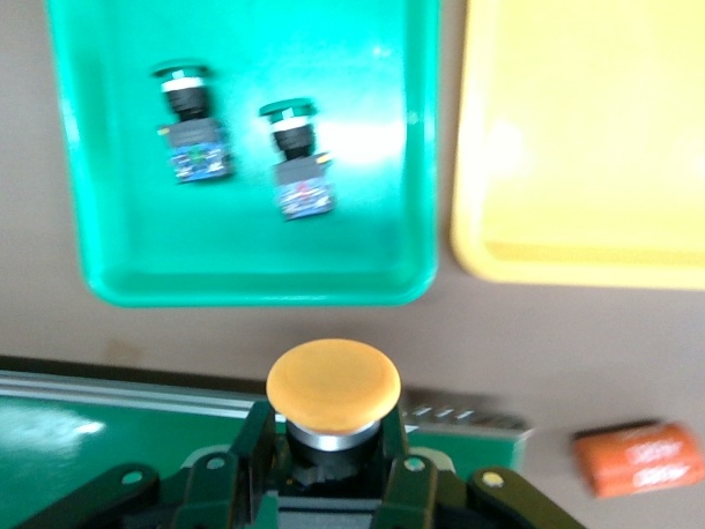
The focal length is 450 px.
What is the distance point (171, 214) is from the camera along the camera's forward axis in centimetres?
33.6

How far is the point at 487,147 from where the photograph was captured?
322mm

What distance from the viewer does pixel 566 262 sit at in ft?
1.053

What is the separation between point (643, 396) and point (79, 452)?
1.401 feet

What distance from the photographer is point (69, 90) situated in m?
0.299

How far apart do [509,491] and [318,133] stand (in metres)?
0.273

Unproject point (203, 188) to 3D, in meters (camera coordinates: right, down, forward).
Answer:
(-0.110, -0.056, 0.333)

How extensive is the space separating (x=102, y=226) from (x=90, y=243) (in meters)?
0.014

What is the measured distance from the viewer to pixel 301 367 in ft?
0.476

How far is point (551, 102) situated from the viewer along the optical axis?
31.6cm

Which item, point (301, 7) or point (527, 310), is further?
point (527, 310)

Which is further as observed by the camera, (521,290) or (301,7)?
(521,290)

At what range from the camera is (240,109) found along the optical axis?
1.056 ft

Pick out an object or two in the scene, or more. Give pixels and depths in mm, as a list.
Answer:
- yellow-orange button (333, 387): 136 mm
- yellow tray (587, 220): 333 mm
- green tray (368, 220): 335 mm
- orange cylinder (638, 459): 335 mm
- dark-green conveyor belt (56, 439): 293 mm

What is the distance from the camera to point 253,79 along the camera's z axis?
0.318 metres

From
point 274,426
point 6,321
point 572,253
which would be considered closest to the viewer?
point 274,426

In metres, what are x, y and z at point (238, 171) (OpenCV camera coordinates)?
(-0.084, -0.068, 0.330)

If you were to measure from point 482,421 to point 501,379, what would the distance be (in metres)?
0.063
